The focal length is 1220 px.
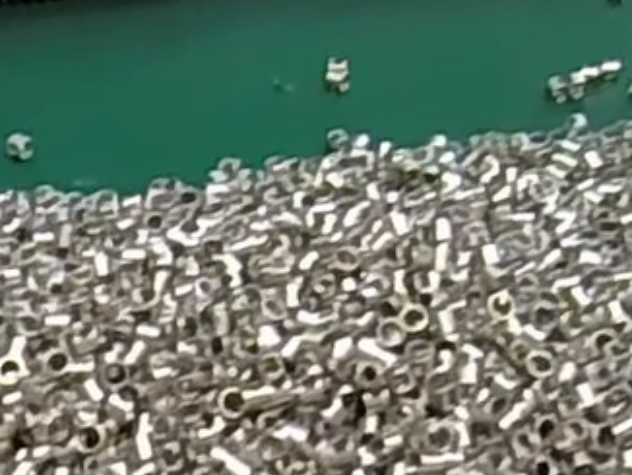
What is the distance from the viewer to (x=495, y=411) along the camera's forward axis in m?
0.411

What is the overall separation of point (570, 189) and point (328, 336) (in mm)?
155

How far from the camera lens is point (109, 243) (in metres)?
0.502

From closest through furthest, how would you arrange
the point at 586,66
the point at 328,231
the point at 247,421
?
1. the point at 247,421
2. the point at 328,231
3. the point at 586,66

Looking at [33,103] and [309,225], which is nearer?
[309,225]

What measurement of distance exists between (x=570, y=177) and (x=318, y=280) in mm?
145

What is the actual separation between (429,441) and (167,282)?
0.123 metres

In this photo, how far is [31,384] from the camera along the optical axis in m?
0.440

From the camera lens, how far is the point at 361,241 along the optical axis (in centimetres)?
46.4

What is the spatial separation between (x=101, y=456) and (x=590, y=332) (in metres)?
0.176

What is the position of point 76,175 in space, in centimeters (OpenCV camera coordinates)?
(-11.2, -2.9, 57.6)

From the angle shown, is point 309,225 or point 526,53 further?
point 526,53

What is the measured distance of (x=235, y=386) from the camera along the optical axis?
418 mm

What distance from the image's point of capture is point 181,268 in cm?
47.3

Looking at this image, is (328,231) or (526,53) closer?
(328,231)

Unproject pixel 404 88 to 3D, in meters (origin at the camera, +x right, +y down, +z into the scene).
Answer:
(0.045, -0.076, 0.614)

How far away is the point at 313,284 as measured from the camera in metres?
0.448

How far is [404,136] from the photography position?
0.584 metres

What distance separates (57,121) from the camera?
0.607 meters

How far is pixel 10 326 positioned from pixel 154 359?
0.205ft

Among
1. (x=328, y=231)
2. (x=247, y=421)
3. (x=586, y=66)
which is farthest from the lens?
(x=586, y=66)

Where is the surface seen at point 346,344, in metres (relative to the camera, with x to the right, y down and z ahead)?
(0.011, 0.037, 0.427)

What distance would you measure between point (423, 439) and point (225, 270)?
10.4 cm
